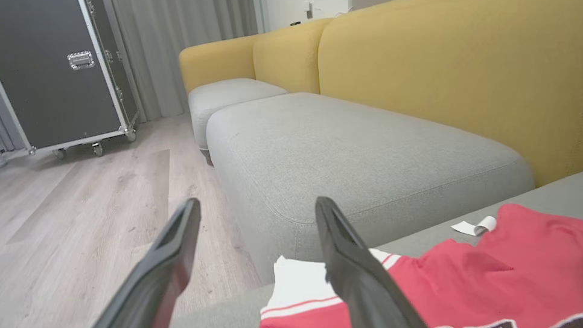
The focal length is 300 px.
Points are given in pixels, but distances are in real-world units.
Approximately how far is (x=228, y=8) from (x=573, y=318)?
139.35 inches

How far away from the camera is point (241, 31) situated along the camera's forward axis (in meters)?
3.270

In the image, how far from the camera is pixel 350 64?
4.137 feet

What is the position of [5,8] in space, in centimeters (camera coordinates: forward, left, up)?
(162.1, 177.5, 98.2)

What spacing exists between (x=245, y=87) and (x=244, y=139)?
3.696 ft

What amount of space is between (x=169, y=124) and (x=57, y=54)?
109.8cm

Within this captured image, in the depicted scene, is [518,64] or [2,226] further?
[2,226]

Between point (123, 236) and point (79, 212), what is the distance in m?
0.429

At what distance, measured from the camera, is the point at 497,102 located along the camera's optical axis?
72.4cm

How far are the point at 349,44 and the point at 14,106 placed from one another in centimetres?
217.8

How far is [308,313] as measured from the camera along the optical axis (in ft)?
0.864

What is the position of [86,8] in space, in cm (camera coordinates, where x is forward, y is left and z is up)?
(180.4, 133.7, 102.7)

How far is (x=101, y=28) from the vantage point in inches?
84.36

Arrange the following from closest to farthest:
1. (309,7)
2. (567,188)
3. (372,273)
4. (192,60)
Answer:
(372,273) → (567,188) → (309,7) → (192,60)

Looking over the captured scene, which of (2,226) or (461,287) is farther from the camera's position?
(2,226)

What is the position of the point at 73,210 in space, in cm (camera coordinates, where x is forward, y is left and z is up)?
(132.4, 108.0, -22.8)

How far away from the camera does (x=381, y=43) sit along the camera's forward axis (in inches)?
41.92

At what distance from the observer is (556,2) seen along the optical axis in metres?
0.597

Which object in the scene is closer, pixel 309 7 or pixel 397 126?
pixel 397 126

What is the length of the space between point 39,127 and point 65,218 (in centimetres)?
108.9

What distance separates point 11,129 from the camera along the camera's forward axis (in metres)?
2.574

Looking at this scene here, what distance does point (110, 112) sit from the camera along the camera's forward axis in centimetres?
203.8

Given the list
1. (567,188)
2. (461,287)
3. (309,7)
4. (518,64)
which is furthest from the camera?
(309,7)
